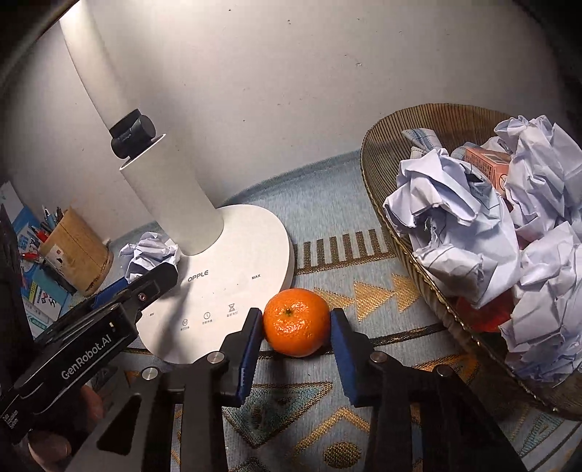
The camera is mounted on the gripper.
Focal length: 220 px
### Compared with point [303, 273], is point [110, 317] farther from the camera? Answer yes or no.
No

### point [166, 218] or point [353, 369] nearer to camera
Point [353, 369] is nearer the lens.

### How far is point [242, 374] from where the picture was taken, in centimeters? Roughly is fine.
Roughly 7 centimetres from the viewpoint.

